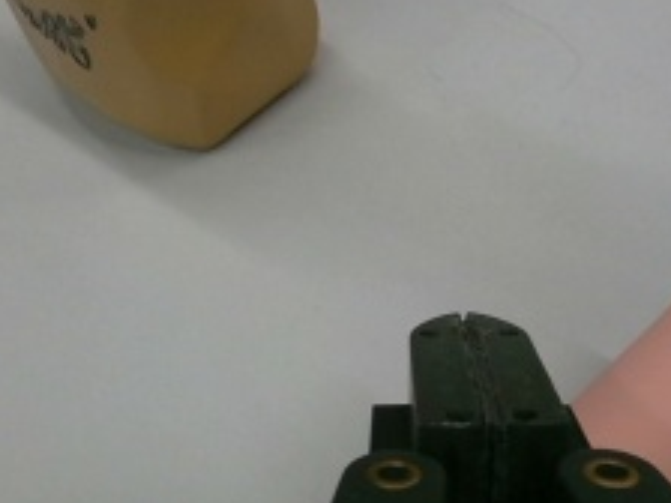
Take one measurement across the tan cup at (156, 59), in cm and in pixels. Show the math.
Real size ≈ 6.8 cm
Edge pixels: (43, 59), (310, 59)
Apparent size = 310 − 43 = 267 px
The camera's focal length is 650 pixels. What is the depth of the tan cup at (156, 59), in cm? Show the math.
Distance from the camera = focal length × real size / apparent size = 650 × 6.8 / 267 = 16.6 cm
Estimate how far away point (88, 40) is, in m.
0.149
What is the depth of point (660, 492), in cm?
5.7
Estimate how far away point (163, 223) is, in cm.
16.5
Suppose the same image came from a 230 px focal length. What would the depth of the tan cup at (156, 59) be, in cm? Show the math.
Distance from the camera = focal length × real size / apparent size = 230 × 6.8 / 267 = 5.9 cm
